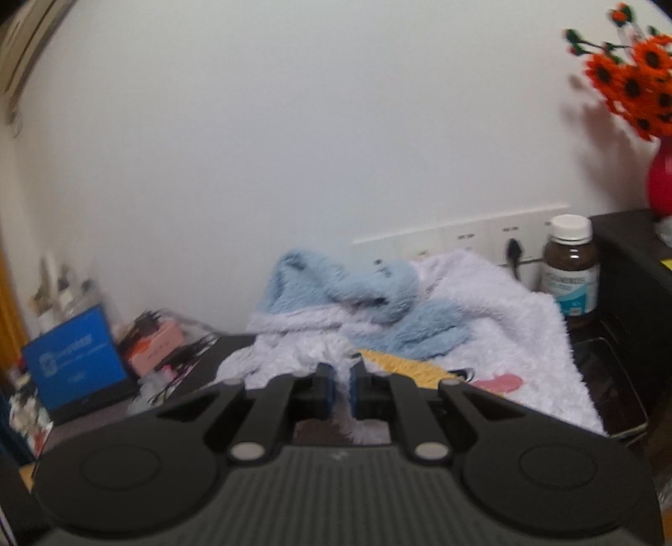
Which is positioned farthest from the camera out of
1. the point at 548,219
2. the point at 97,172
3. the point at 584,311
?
the point at 97,172

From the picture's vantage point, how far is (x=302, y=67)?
1.454 feet

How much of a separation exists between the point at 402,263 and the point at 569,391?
28.5cm

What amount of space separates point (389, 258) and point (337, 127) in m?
0.250

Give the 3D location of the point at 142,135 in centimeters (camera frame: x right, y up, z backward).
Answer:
(-47.4, 36.2, -57.5)

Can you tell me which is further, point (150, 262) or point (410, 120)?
point (150, 262)

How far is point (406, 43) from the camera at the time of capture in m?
0.384

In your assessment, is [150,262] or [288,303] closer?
[288,303]

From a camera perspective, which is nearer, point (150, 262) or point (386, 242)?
point (386, 242)

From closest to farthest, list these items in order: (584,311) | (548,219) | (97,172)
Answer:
1. (584,311)
2. (548,219)
3. (97,172)

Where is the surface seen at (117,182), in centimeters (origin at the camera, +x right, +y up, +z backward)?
(-60.0, 27.7, -65.3)

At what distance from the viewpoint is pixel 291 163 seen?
1.752 ft

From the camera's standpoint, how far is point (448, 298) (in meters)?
0.400

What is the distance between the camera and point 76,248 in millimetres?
836

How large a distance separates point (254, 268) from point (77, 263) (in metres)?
0.832

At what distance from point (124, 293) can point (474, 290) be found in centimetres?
98.1

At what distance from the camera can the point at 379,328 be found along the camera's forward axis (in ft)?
1.455

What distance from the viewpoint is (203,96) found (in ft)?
1.648

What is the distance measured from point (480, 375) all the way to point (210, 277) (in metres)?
0.622

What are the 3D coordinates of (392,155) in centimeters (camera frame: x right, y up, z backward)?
(8.7, 21.7, -48.3)

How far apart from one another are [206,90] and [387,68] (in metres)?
0.356

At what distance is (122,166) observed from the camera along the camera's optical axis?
0.627m

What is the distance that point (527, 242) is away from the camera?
46.8cm
